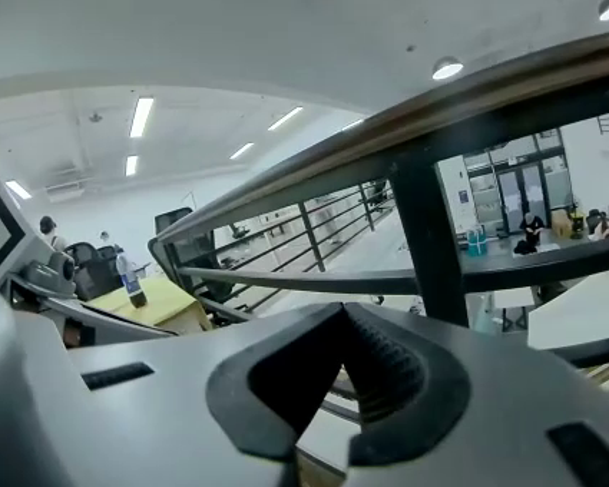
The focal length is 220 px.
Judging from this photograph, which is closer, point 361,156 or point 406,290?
point 361,156

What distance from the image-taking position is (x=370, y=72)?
113.47 inches

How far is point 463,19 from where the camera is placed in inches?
67.50

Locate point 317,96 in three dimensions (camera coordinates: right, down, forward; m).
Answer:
(0.114, -1.870, 2.371)

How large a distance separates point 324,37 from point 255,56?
1248 mm

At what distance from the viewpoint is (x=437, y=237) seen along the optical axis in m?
0.231

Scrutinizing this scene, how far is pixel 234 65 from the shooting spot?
162.7cm

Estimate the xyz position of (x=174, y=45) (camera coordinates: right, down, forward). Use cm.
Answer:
(-119.3, -156.5, 124.8)

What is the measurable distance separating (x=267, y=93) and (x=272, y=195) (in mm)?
2229

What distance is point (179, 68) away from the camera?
1.355 metres

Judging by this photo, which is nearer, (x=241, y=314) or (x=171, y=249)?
(x=241, y=314)

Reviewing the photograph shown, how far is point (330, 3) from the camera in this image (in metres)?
1.705

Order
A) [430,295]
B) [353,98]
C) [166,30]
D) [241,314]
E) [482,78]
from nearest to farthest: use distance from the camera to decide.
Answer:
[482,78] → [430,295] → [241,314] → [166,30] → [353,98]

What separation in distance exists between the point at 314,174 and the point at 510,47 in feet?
19.233

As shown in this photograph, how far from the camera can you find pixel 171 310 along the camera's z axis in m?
0.665

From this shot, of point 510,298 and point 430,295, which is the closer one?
point 430,295

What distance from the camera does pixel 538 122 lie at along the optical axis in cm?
10.8

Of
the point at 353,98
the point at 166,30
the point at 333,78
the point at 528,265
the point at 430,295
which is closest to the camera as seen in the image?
the point at 528,265

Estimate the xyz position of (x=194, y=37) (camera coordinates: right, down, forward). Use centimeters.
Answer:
(-107.9, -172.4, 132.1)

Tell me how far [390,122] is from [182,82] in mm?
2044

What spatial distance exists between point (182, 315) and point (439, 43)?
492.6 centimetres

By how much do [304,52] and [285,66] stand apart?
418mm

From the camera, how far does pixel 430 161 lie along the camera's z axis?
7.89 inches
